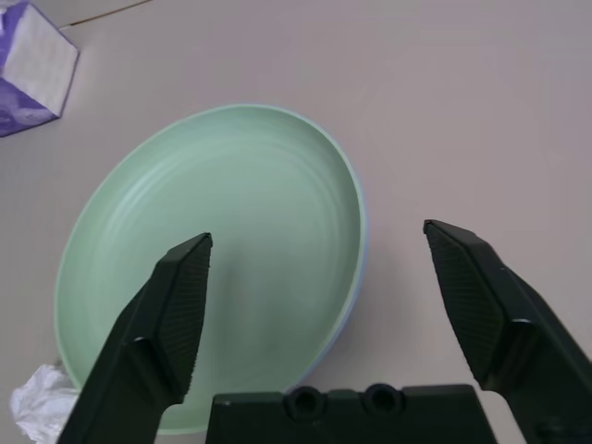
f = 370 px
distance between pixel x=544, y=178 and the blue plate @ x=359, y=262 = 110 mm
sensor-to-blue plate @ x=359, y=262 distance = 174 mm
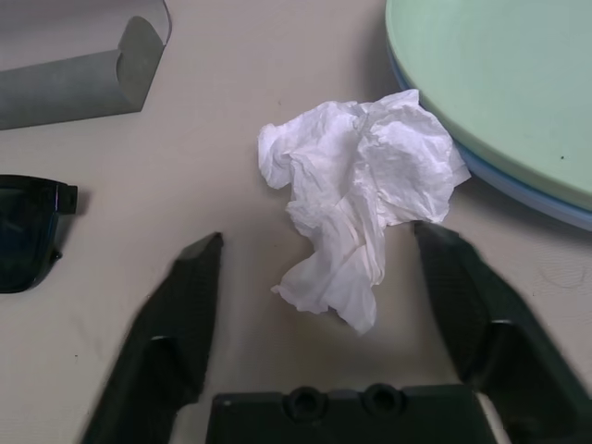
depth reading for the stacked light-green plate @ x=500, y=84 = 153 mm
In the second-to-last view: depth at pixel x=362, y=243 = 175 mm
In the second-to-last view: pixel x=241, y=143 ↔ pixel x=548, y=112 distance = 184 mm
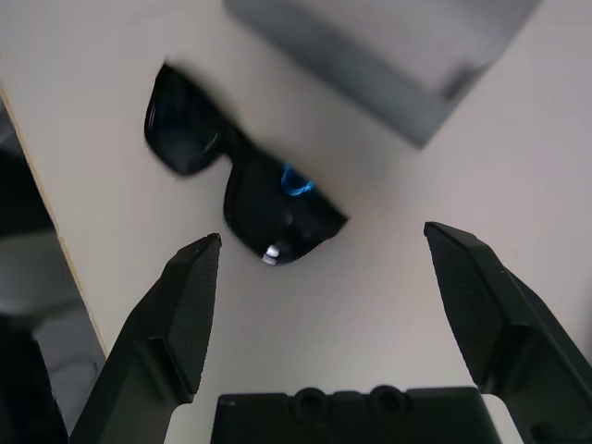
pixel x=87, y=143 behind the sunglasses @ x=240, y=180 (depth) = 38 mm
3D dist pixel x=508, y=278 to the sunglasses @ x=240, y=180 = 149 mm
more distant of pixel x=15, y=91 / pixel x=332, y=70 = pixel x=15, y=91
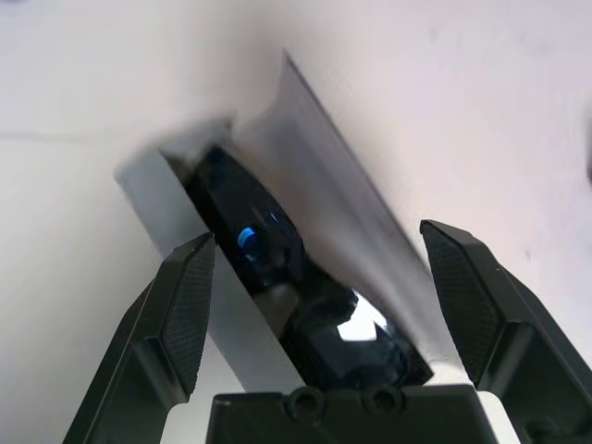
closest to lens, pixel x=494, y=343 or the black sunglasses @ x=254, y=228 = pixel x=494, y=343
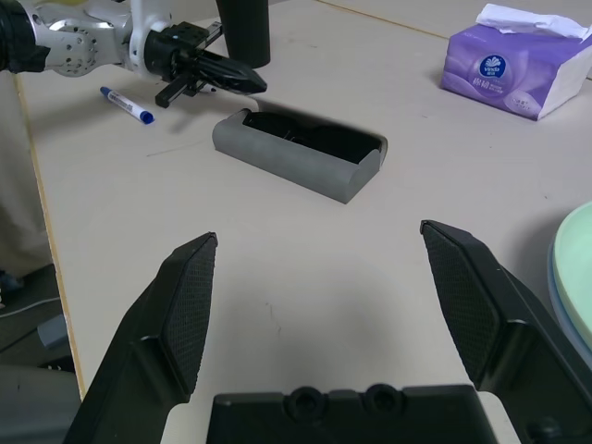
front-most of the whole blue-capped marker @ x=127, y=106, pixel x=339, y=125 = pixel x=339, y=125
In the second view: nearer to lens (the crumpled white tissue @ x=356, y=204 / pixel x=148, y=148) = the crumpled white tissue @ x=356, y=204
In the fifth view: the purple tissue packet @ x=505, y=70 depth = 371 mm
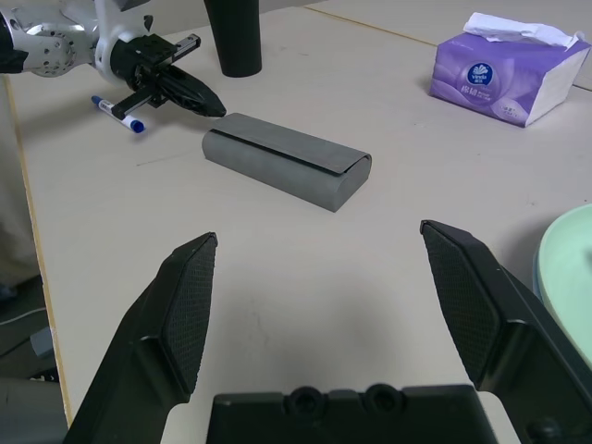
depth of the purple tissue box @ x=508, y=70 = 360 mm
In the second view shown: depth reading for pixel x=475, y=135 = 109 mm
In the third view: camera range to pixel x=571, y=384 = 64 mm
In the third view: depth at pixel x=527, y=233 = 203 mm
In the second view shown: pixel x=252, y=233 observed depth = 152 mm
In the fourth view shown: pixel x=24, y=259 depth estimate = 158 mm
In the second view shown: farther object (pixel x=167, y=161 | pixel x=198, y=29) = pixel x=198, y=29
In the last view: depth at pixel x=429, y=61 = 535 mm
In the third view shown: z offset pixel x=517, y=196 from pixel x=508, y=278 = 121 mm
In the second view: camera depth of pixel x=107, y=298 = 155 mm
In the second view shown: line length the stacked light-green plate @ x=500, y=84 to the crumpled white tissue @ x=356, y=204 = 89 mm
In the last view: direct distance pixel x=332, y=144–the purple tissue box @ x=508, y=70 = 204 mm
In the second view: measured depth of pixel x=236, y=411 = 68 mm
